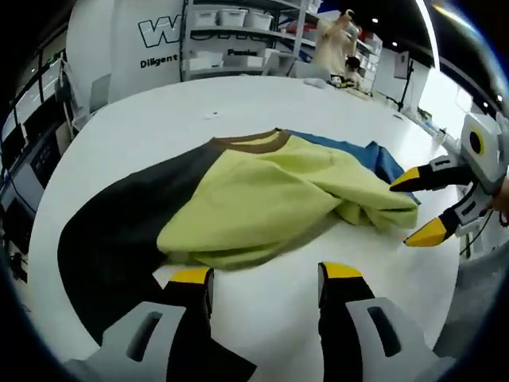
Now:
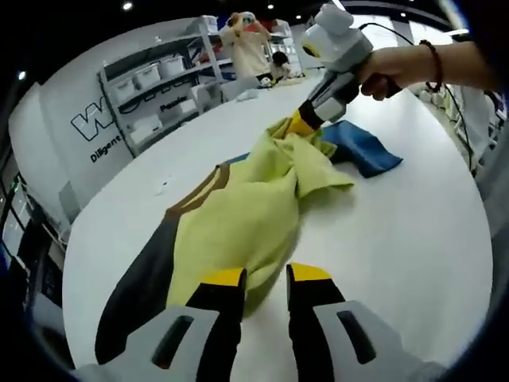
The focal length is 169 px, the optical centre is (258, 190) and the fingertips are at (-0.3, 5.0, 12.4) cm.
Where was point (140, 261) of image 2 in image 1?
[170, 164]
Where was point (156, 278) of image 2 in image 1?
[179, 187]
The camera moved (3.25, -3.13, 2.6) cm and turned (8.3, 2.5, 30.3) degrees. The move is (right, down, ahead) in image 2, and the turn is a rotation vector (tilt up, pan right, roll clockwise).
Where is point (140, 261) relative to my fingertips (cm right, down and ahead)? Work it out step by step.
In image 1: (170, 164)
Lens distortion: too large to triangulate
Depth by eye ≈ 16.8 cm
Right of the camera ≈ -15.5 cm
Down from the camera ≈ 9.3 cm
From the fingertips = (right, down, depth) - fingertips = (-15.5, 9.3, 16.8) - (-0.3, 5.0, 12.4) = (-15.2, 4.3, 4.4) cm
Is that point where the fingertips would close? no
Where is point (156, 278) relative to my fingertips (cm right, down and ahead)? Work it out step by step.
In image 1: (179, 187)
Lens distortion: too large to triangulate
Depth by eye ≈ 14.3 cm
Right of the camera ≈ -11.3 cm
Down from the camera ≈ 9.7 cm
From the fingertips = (right, down, depth) - fingertips = (-11.3, 9.7, 14.3) - (-0.3, 5.0, 12.4) = (-11.0, 4.7, 1.9) cm
Is that point where the fingertips would close? no
